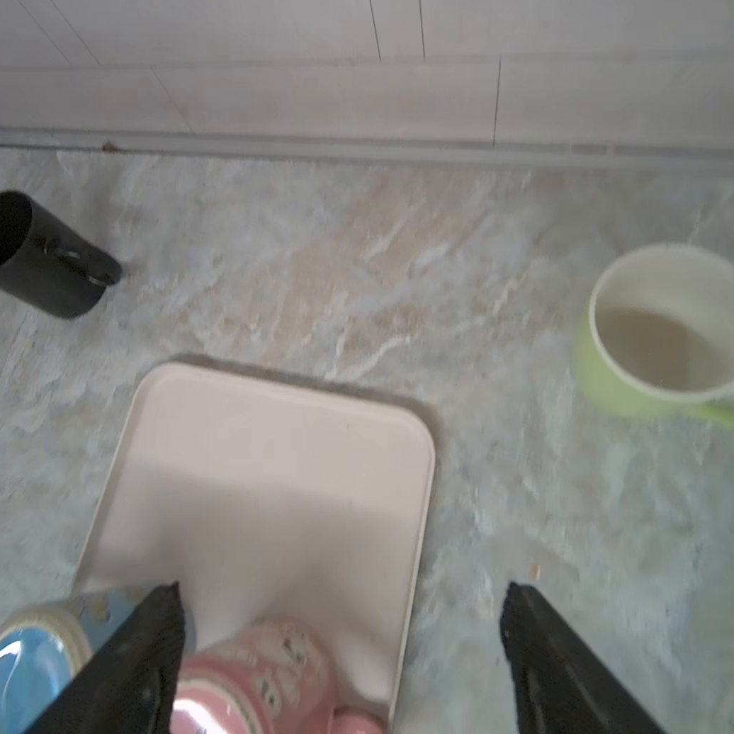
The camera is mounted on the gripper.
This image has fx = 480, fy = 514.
**Which of the two, the beige tray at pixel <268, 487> or the pink mug at pixel <258, 685>, is closer to the fingers of the gripper?
(A) the pink mug
(B) the beige tray**
A

**Is the black mug at pixel <50, 271> within a radius of 20 cm around the gripper fingertips?
(A) No
(B) Yes**
A

